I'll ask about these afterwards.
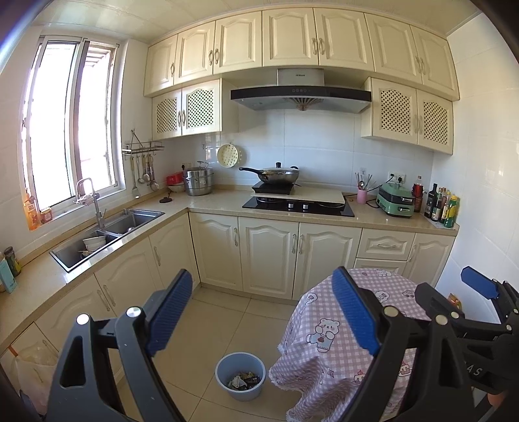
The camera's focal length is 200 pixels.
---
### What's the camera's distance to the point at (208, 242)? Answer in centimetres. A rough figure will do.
148

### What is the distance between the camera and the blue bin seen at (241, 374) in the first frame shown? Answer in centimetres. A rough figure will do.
87

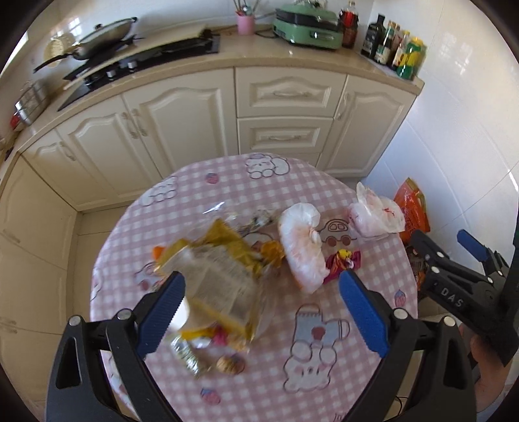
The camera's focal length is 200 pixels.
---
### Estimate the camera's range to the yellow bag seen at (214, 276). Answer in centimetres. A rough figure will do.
20

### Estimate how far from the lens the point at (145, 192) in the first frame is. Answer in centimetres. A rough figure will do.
161

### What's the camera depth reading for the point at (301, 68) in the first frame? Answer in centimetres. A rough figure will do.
103

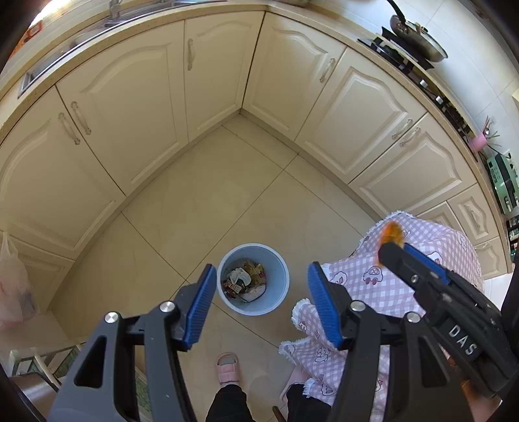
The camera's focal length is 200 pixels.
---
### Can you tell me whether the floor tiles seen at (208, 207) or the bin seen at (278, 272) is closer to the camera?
bin

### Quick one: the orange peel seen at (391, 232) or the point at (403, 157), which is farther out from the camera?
point at (403, 157)

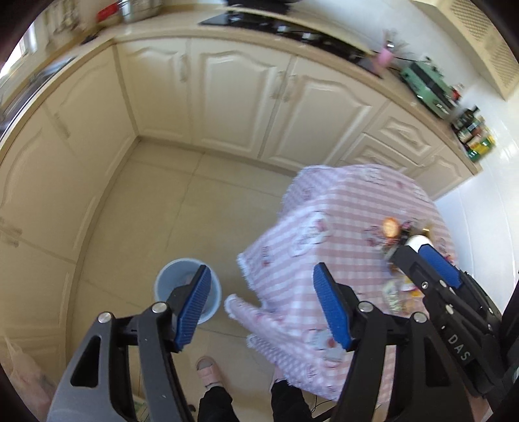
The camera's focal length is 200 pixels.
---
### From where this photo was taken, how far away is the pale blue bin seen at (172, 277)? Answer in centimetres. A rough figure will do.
72

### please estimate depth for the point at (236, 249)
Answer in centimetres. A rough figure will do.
99

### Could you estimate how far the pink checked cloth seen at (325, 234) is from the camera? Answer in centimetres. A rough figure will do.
32

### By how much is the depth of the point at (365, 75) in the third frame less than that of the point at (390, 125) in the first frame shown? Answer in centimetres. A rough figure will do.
50

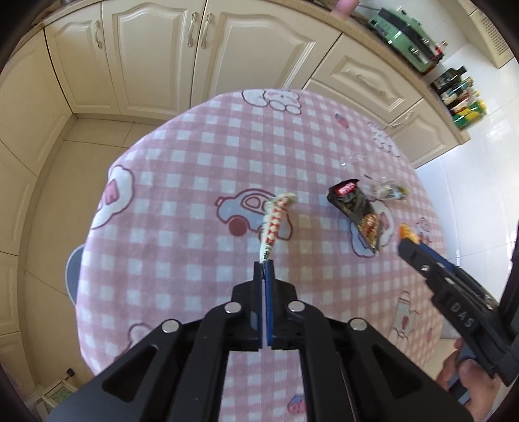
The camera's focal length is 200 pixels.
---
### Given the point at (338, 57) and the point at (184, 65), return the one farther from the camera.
point at (184, 65)

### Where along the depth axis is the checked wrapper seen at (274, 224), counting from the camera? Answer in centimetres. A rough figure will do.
14

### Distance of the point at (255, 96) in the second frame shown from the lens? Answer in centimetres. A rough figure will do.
62

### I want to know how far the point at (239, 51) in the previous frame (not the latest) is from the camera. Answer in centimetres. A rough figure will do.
54

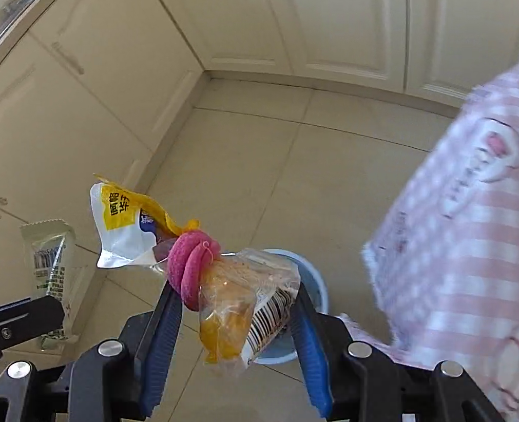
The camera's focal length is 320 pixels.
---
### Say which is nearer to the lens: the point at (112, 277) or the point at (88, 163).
point at (88, 163)

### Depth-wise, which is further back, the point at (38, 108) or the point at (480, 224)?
point at (38, 108)

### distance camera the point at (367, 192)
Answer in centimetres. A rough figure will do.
93

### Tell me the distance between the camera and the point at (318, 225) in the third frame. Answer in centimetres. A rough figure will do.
105

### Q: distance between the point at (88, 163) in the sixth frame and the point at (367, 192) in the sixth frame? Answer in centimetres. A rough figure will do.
86

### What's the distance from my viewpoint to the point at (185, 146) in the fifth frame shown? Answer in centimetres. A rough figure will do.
16

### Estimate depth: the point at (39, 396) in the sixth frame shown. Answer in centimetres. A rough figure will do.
6

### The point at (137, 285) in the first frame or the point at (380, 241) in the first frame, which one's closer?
point at (137, 285) in the first frame

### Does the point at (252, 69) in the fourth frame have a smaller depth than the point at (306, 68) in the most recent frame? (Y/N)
Y.

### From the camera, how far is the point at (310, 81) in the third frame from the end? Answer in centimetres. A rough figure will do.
62

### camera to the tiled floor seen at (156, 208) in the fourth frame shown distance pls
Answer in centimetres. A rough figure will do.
98

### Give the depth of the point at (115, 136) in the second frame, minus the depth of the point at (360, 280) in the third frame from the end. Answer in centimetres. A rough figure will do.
32

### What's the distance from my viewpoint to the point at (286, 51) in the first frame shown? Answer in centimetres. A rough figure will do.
97

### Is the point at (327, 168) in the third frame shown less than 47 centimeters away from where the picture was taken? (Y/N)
N.

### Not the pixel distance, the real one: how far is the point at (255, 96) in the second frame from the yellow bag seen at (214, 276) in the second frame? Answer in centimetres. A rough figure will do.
65

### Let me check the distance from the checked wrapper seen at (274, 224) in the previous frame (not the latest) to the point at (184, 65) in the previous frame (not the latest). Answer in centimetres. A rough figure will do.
74

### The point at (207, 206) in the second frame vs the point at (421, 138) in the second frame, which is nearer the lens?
point at (207, 206) in the second frame

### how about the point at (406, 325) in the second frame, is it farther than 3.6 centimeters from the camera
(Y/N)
Y.

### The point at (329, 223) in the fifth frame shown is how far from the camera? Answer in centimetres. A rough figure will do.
19

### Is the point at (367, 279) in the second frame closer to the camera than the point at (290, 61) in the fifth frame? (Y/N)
Y.

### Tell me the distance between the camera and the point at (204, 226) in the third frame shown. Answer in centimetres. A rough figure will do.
92

